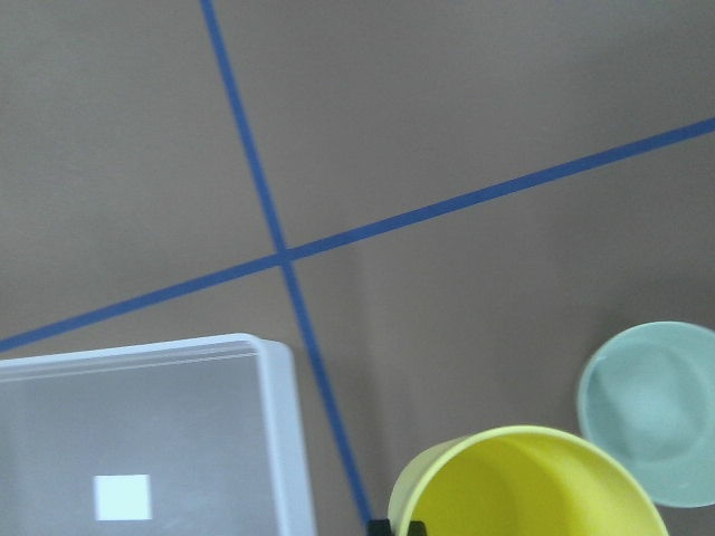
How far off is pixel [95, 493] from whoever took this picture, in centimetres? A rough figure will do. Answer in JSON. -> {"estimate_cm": 41}
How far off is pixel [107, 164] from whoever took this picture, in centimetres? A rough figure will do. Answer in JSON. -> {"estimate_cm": 44}
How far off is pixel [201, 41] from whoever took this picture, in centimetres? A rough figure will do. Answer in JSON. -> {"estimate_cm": 44}
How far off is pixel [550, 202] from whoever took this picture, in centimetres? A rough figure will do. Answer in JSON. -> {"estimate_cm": 40}
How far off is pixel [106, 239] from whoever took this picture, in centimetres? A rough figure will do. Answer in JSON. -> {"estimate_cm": 43}
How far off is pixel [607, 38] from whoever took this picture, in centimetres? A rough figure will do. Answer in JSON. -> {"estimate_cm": 40}
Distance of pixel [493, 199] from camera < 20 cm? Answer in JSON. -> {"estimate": false}
